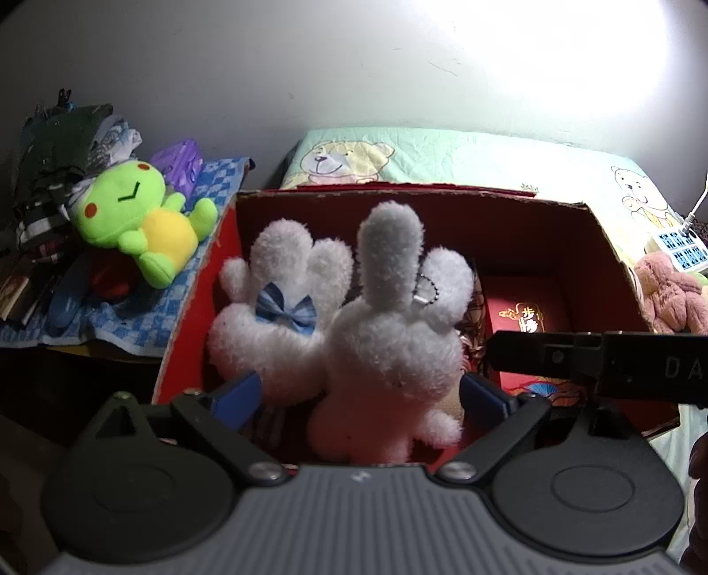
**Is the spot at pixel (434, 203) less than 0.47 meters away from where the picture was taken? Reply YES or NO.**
YES

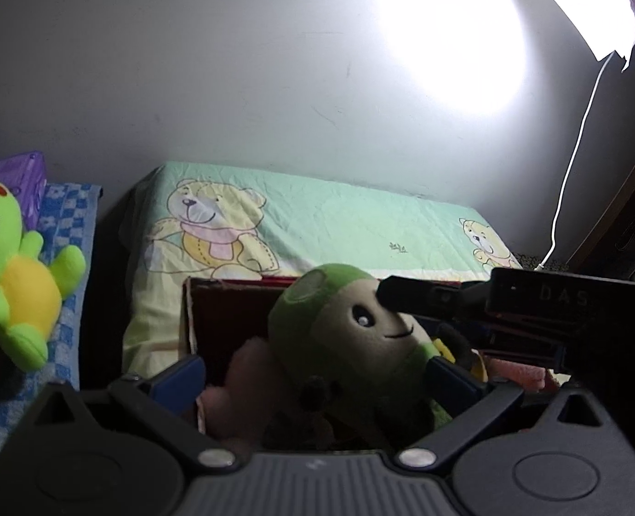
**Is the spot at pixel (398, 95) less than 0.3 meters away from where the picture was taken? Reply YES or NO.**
NO

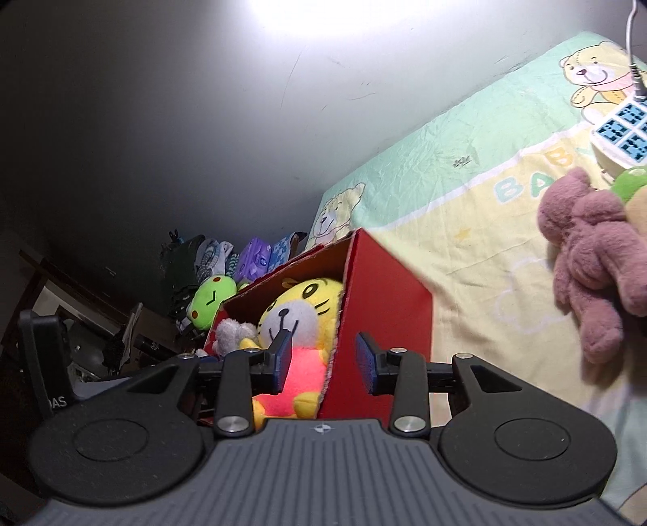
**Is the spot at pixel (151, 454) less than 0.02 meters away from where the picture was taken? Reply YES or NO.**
NO

